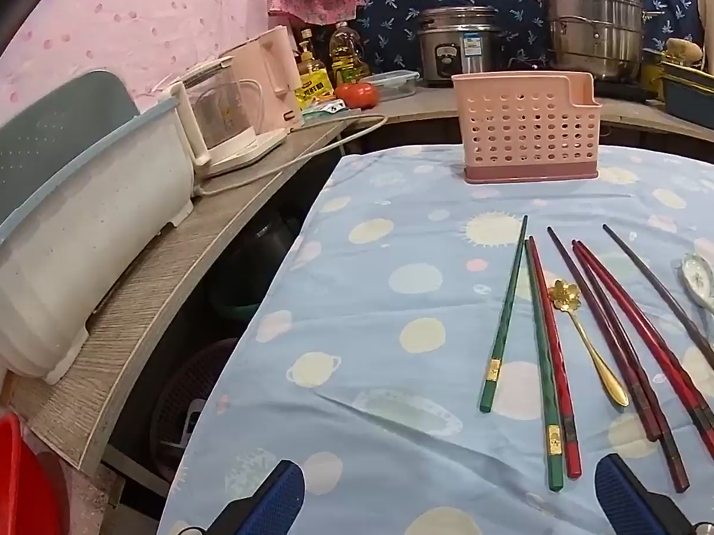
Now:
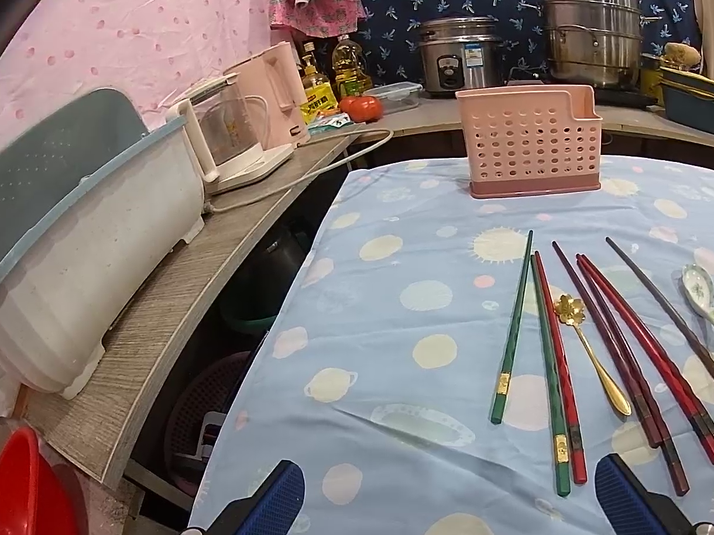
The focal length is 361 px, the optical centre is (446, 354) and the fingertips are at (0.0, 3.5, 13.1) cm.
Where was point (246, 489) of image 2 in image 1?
[225, 478]
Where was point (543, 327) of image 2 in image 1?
[536, 313]
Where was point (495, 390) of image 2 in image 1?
[484, 377]
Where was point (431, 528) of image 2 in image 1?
[414, 522]
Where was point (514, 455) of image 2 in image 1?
[504, 446]
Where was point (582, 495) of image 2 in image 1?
[576, 490]
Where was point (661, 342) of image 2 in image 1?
[660, 331]
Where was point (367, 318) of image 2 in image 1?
[354, 300]
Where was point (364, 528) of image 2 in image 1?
[345, 520]
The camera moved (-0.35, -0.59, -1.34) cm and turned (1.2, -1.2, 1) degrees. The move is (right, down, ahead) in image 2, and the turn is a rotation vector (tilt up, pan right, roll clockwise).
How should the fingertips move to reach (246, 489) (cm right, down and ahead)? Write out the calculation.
Match in image 1: (225, 478)
Lens distortion: too large to triangulate
Depth ≈ 23.0 cm
Right of the camera ≈ -15.3 cm
Down from the camera ≈ 10.3 cm
Offset = (right, down, depth) − fingertips = (-15.3, 10.3, 23.0) − (0.0, 3.5, 13.1) = (-15.3, 6.8, 9.9) cm
Would the fingertips close on that exact spot? no
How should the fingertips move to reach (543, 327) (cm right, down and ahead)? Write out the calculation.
Match in image 1: (536, 313)
Lens distortion: small
Without the rotation = (536, 313) rotated by (-1.2, 1.2, -1) degrees = (543, 319)
Shift in y = 319 − 327 = -8 px, too small to triangulate
Depth ≈ 28.4 cm
Right of the camera ≈ 7.8 cm
Down from the camera ≈ -2.1 cm
Offset = (right, down, depth) − fingertips = (7.8, -2.1, 28.4) − (0.0, 3.5, 13.1) = (7.8, -5.6, 15.3) cm
Would the fingertips close on that exact spot? no
